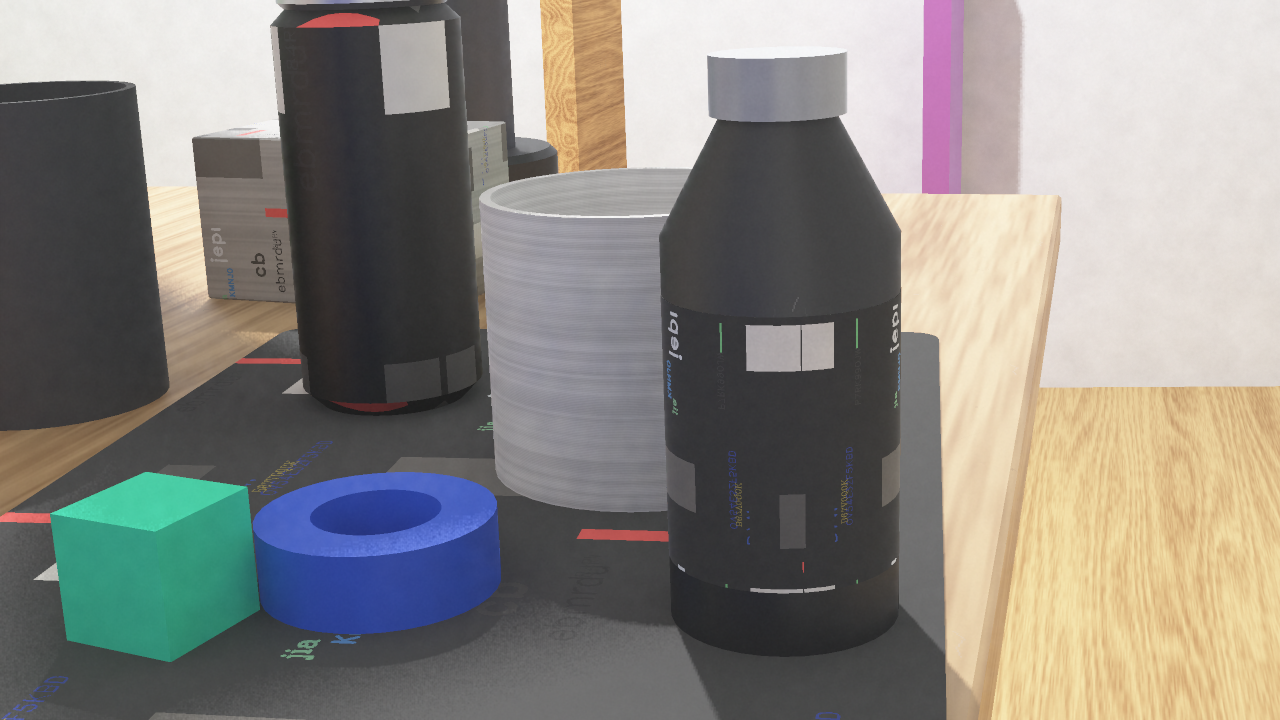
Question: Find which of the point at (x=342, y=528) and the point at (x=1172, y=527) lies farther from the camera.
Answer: point at (x=1172, y=527)

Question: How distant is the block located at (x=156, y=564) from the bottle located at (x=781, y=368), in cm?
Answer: 14.4

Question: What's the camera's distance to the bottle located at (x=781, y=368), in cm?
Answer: 34.3

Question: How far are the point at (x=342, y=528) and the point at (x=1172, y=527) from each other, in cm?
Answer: 231.6

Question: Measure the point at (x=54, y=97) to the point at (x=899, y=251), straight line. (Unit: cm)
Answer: 37.0

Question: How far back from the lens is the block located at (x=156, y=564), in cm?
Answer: 36.2

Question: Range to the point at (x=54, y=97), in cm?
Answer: 59.8

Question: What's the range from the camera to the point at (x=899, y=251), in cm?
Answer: 35.5

